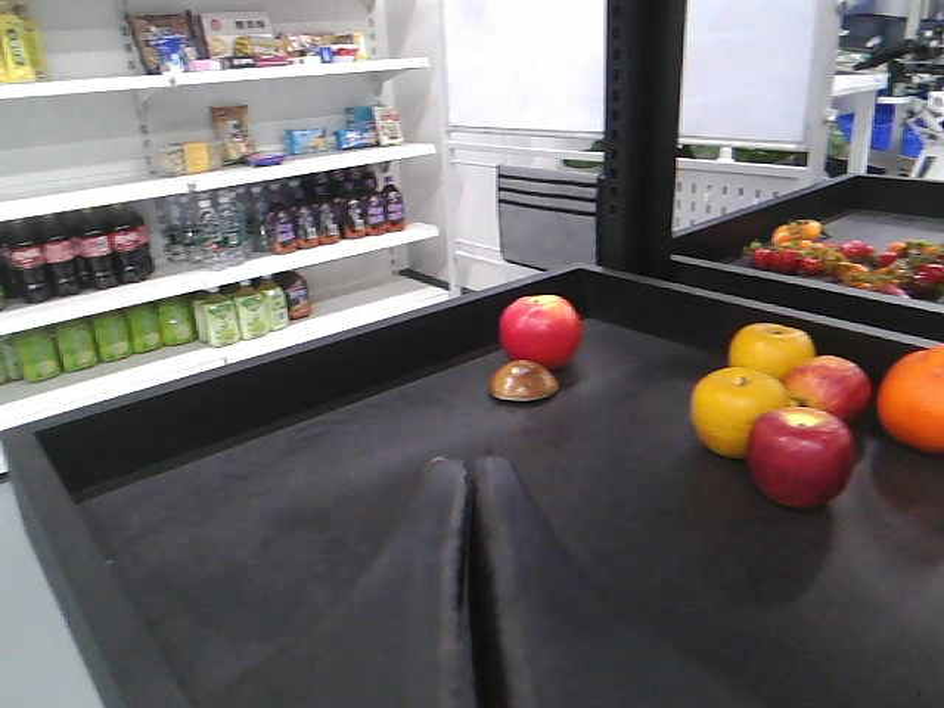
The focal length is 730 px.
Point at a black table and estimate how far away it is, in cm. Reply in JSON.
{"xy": [297, 547], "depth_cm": 57.6}
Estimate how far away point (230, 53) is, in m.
2.43
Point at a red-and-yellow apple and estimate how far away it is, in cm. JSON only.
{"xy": [834, 384], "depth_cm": 67.7}
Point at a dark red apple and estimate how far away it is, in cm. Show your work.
Position in the image: (800, 456)
Edges: (800, 407), (800, 508)
Size in the image = 508 - 407 = 101 px
Real size ≈ 8.0 cm
Distance = focal length × real size / size in the image = 730 × 8.0 / 101 = 57.8 cm
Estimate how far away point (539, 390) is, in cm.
79.9
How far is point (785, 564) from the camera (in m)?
0.53
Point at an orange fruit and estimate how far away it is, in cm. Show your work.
Position in the image: (915, 400)
Edges: (910, 353), (910, 446)
Size in the image = 446 - 353 = 93 px
Real size ≈ 8.2 cm
Distance = focal length × real size / size in the image = 730 × 8.2 / 93 = 64.4 cm
